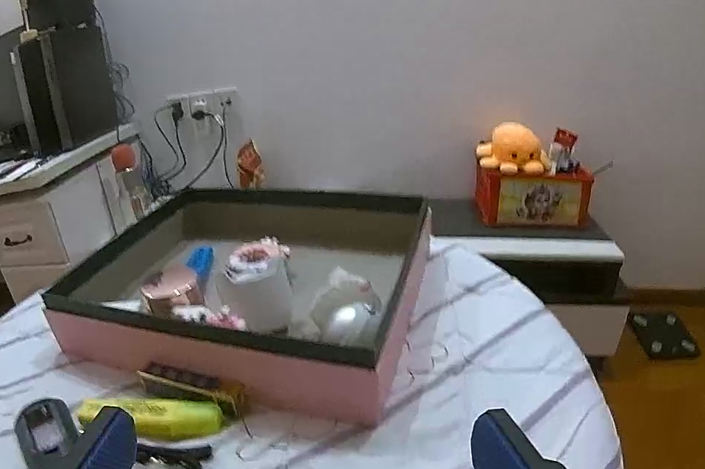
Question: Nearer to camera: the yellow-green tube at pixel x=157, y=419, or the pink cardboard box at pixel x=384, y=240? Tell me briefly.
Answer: The yellow-green tube is nearer the lens.

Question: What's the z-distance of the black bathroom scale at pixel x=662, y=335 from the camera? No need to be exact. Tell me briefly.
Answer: It's roughly 120 cm from the lens.

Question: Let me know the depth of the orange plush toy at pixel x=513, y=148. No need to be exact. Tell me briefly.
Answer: I'd say 106 cm.

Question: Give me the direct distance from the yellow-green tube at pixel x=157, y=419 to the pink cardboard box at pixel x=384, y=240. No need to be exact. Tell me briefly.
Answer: Estimated: 28 cm.

